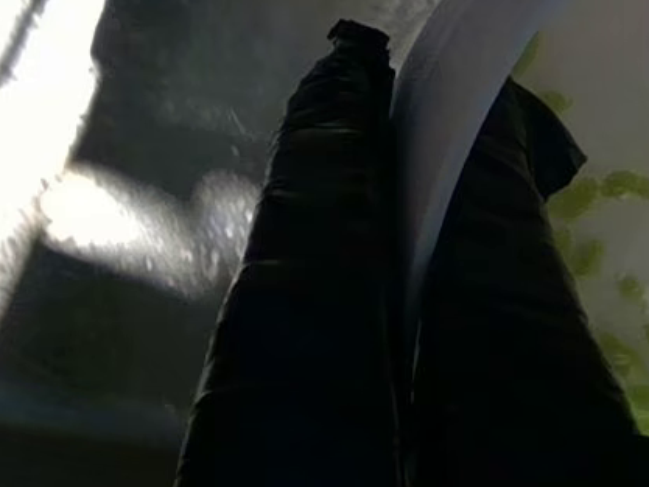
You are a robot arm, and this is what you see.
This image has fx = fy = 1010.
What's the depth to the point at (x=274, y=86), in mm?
345mm
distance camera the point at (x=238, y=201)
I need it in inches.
14.2in
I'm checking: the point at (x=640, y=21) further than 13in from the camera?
No
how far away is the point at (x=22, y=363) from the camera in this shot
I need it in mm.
372mm
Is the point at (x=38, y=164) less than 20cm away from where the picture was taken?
No
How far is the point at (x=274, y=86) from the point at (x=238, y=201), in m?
0.044m
